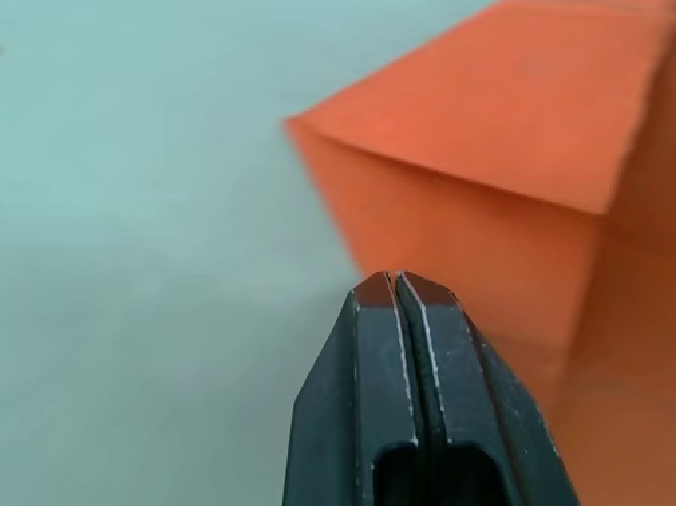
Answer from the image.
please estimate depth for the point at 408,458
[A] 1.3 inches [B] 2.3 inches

[B]

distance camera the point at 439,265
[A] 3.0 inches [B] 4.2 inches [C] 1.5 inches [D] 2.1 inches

[B]

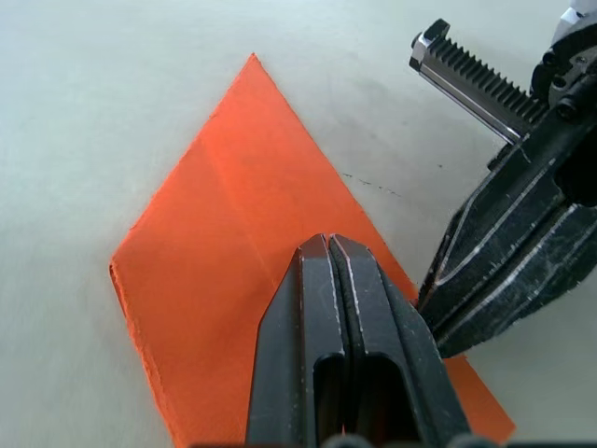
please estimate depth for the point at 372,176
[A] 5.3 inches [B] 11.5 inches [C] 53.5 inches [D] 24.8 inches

[A]

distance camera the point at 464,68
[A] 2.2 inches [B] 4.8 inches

[B]

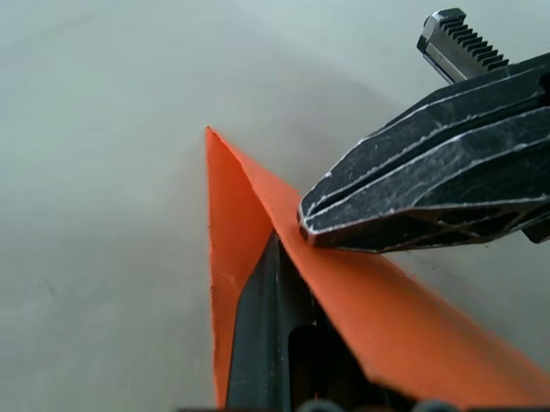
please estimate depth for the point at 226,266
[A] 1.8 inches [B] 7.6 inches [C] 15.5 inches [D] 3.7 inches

[D]

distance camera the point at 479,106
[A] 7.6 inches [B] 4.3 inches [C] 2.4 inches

[C]

